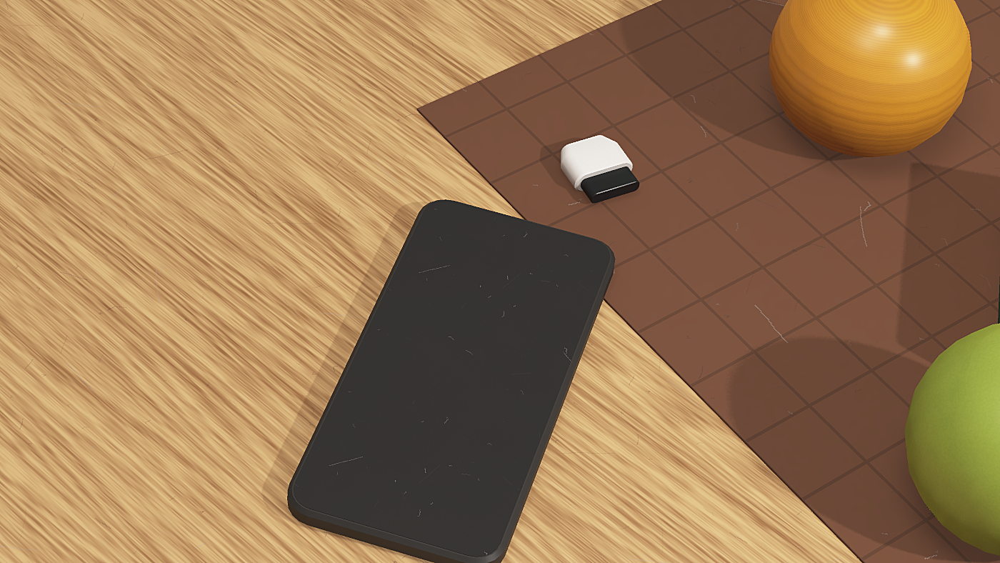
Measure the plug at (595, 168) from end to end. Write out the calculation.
True span ≈ 2.5 cm
Edges: (568, 177), (629, 159)
Span in the image = √((629 − 568)² + (177 − 159)²) = 64 px
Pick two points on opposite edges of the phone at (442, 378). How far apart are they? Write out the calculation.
True span ≈ 7.8 cm
Edges: (355, 345), (556, 422)
Span in the image = √((556 − 355)² + (422 − 345)²) = 215 px
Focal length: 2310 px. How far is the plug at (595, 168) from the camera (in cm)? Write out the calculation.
Depth = focal length × true span ÷ span in the image = 2310 × 2.5 ÷ 64 = 90.2 cm
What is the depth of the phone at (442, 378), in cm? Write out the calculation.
Depth = focal length × true span ÷ span in the image = 2310 × 7.8 ÷ 215 = 83.8 cm
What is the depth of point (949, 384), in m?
0.761
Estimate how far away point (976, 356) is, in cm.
76.2
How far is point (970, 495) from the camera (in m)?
0.752
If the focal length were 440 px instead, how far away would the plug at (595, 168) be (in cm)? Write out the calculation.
Depth = focal length × true span ÷ span in the image = 440 × 2.5 ÷ 64 = 17.2 cm
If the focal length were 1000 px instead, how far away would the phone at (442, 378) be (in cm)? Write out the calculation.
Depth = focal length × true span ÷ span in the image = 1000 × 7.8 ÷ 215 = 36.3 cm
